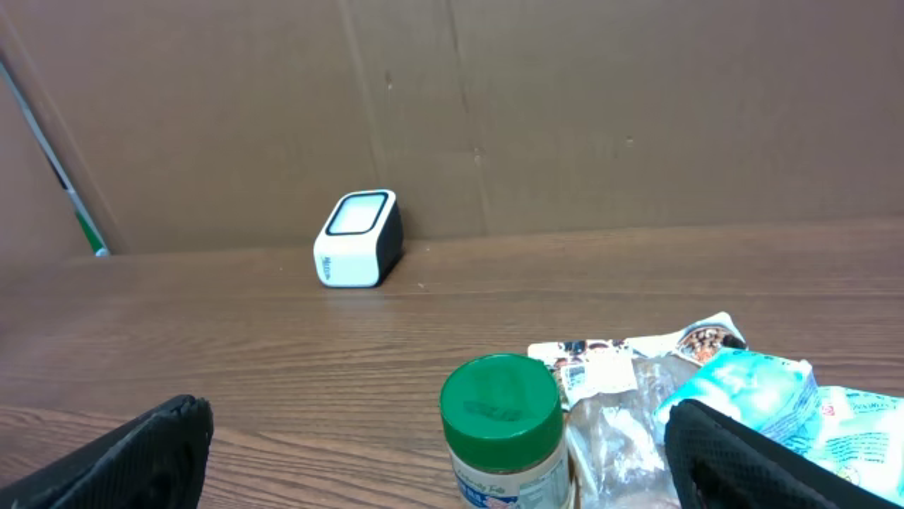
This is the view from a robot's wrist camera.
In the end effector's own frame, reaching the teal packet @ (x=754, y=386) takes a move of 0.160 m right, 0.091 m down and 0.116 m forward.
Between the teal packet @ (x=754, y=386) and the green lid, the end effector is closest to the green lid.
